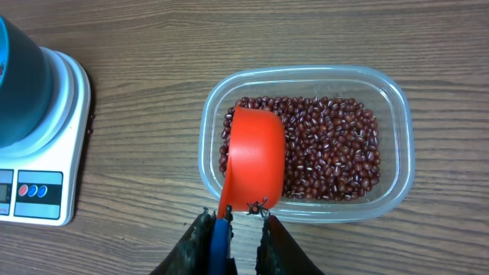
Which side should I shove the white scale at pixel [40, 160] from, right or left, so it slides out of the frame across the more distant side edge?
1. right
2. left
2
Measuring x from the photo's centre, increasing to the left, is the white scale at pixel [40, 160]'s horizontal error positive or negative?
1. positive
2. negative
1
